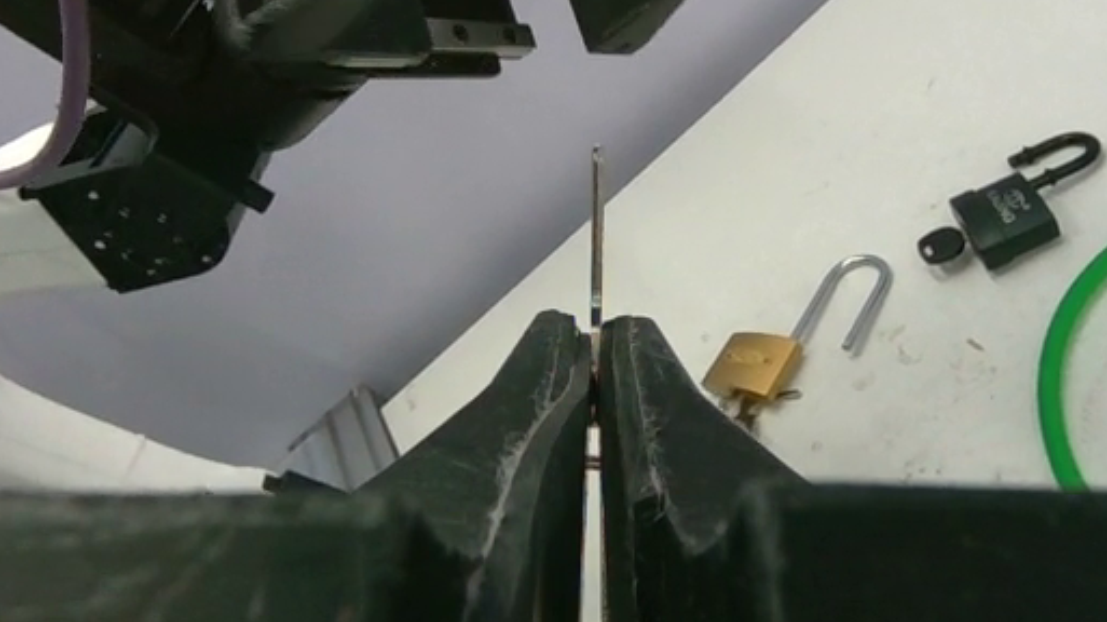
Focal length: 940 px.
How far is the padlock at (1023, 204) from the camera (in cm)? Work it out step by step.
Actual span ≈ 12.7 cm
Opposite edges: (940, 265), (1101, 148)
Span in pixels = √((1101 - 940)² + (265 - 148)²) = 199 px
Depth = focal length × actual span / span in pixels = 940 × 12.7 / 199 = 60.0 cm
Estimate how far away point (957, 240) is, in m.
0.585
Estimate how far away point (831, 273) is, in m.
0.651
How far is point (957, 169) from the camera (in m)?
0.653
